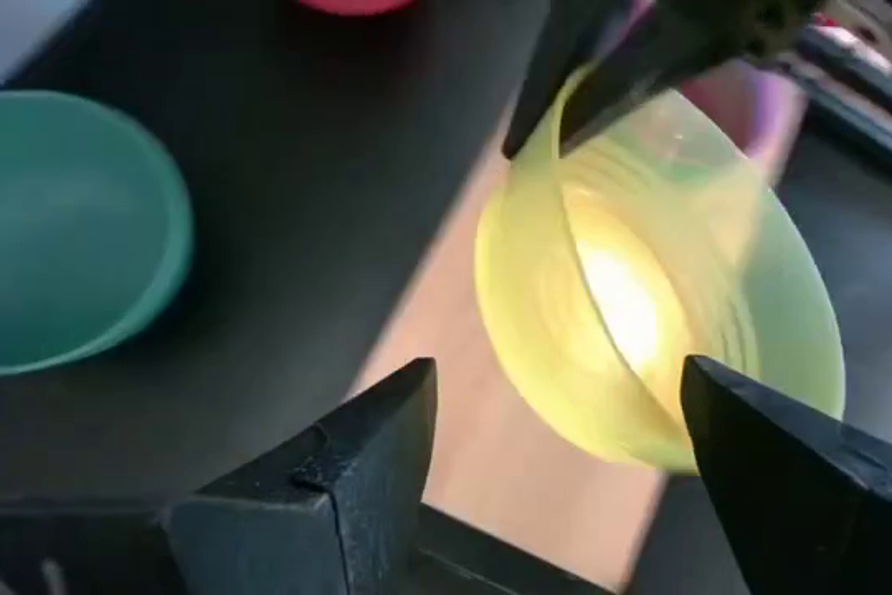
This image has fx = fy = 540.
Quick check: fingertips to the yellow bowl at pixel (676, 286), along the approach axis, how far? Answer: Ignoring sideways offset, the yellow bowl at pixel (676, 286) is ahead of the fingertips along the tool axis by 10.4cm.
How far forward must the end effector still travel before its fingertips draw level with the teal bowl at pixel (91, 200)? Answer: Ignoring sideways offset, the teal bowl at pixel (91, 200) is ahead of the fingertips along the tool axis by 23.0cm.
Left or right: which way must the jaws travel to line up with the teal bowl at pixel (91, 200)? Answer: To grasp the teal bowl at pixel (91, 200), the jaws have to slide left.
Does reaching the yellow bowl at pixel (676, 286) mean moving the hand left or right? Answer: Measured against the claw, the yellow bowl at pixel (676, 286) lies right.
